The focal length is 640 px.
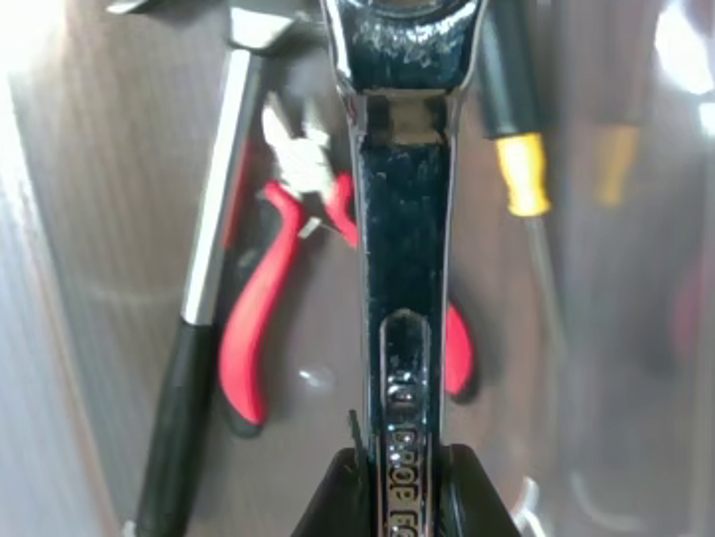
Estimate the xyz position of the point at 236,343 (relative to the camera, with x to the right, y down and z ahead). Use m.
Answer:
(-0.037, 0.023, 0.200)

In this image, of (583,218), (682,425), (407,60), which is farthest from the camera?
(682,425)

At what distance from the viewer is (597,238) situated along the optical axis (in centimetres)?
20.4

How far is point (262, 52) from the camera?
7.11 inches

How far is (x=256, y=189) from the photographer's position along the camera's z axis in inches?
7.64

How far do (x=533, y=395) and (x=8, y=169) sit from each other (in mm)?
182

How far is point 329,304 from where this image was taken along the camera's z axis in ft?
0.682

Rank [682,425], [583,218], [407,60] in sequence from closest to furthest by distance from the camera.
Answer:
[407,60], [583,218], [682,425]

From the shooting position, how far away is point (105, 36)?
18.5cm

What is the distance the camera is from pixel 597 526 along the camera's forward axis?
0.236 m

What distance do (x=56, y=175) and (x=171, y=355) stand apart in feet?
0.213

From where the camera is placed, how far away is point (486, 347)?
0.215m

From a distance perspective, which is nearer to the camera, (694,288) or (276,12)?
(276,12)

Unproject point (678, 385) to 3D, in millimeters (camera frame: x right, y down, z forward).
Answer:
(113, 41, 220)

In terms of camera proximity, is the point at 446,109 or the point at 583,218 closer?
the point at 446,109

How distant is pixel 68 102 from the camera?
19.0 cm

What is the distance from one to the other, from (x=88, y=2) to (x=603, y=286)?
0.584ft

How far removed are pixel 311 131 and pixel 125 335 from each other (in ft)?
0.293

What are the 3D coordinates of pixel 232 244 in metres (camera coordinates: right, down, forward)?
(-0.038, -0.007, 0.199)

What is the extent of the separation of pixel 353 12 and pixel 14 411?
0.679ft

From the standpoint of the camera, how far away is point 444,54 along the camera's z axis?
0.212 feet

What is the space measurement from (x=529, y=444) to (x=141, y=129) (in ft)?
0.542

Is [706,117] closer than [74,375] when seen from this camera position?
Yes
